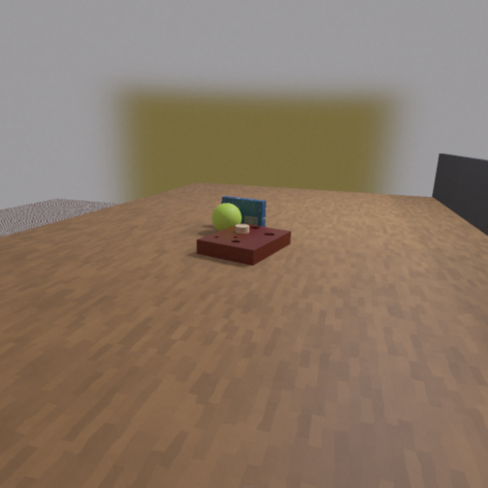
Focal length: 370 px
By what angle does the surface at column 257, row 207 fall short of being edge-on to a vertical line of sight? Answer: 0 degrees
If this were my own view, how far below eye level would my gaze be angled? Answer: 16 degrees
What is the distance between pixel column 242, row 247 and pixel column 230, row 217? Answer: 18 cm
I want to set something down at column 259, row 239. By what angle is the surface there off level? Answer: 0 degrees
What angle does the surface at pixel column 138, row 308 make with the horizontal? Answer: 0 degrees
